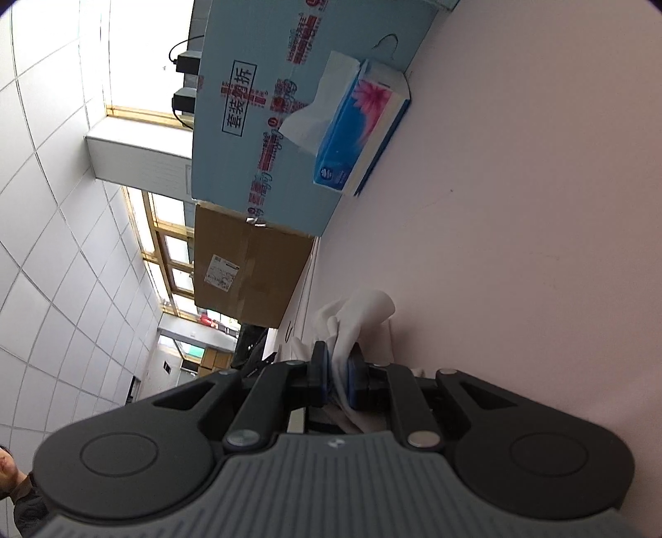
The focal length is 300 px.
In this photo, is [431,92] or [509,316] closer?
[509,316]

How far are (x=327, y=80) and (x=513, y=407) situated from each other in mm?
419

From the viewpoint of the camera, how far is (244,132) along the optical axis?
442 mm

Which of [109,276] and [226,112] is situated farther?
[109,276]

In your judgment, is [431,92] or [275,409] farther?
[431,92]

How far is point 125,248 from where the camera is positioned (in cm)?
331.0

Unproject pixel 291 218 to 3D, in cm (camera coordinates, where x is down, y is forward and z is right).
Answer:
(-10.9, 58.7, -8.0)

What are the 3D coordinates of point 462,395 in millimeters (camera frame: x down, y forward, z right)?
(31, 70, 33)

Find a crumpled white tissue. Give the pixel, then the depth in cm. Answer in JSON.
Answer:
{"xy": [356, 319], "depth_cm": 12.9}

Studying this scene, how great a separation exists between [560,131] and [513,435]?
0.109 meters

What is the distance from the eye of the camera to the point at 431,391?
8.2cm

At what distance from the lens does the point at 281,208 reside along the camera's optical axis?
0.569 metres

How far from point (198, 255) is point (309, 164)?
43.1 centimetres

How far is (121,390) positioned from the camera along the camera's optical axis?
355.3 centimetres

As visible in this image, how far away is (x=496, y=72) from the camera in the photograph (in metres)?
0.134

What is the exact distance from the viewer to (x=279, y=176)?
0.508 metres

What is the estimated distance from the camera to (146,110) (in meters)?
2.152

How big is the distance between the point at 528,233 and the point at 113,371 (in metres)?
4.715
